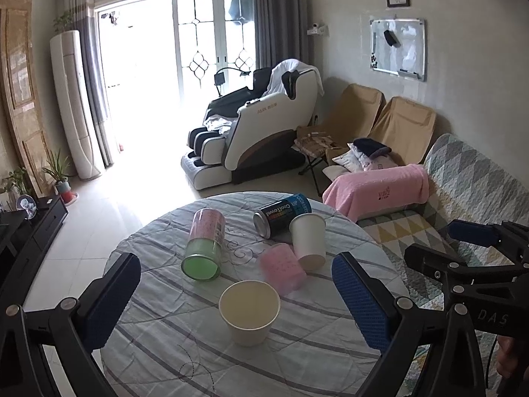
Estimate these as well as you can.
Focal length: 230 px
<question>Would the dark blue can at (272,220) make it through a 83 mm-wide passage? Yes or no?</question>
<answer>yes</answer>
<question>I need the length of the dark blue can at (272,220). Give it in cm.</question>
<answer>roughly 12.0 cm</answer>
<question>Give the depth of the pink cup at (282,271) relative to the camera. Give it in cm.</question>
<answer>roughly 32.5 cm</answer>
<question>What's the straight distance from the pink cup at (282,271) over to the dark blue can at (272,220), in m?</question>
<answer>roughly 0.119 m</answer>
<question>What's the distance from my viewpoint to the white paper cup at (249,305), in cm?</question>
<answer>roughly 25.3 cm</answer>
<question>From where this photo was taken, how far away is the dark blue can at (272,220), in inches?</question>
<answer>roughly 16.7 in</answer>
